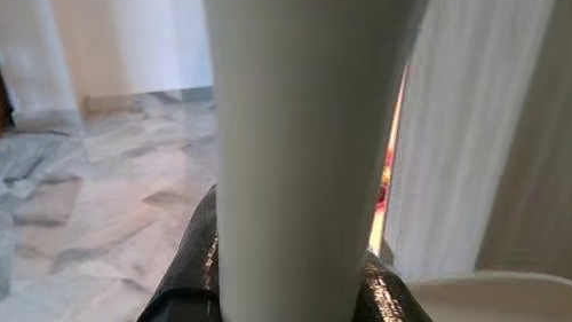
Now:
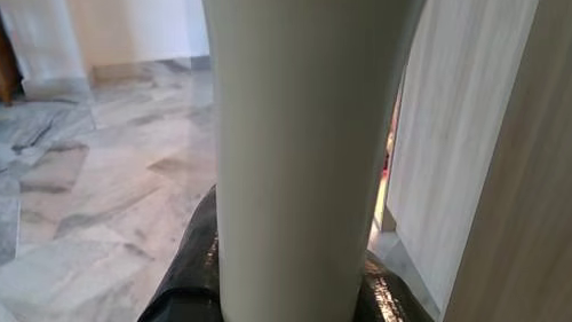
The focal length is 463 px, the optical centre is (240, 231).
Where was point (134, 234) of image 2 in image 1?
[132, 269]
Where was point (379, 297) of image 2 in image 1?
on the gripper
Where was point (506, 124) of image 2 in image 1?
[508, 163]
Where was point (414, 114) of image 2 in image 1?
[413, 149]
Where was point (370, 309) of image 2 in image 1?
on the gripper
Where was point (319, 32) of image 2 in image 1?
on the gripper
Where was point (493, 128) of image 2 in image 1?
[496, 167]
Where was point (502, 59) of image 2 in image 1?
[503, 101]
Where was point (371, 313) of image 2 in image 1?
on the gripper
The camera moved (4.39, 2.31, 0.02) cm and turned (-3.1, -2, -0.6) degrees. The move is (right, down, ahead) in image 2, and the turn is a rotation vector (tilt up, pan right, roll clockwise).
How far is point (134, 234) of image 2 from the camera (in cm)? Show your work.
In image 1: (132, 269)
Lens distortion: small
With the camera's turn undone = (132, 269) rotated by (3.1, 2, 0.6) degrees = (149, 243)
Disparity in x = 149 - 134 = 15 px
Pixels from centre = 149 - 240 = -91 px
Depth = (focal length * move right - pixels from centre * move ahead) / disparity = (463 * 4.39 - (-91) * 0.02) / 15 = (2032.57 - (-1.82)) / 15 = 2034.39 / 15 = 135.6 cm
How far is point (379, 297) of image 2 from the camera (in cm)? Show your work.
In image 1: it moves with the camera, so can't triangulate
Estimated depth: about 6.3 cm
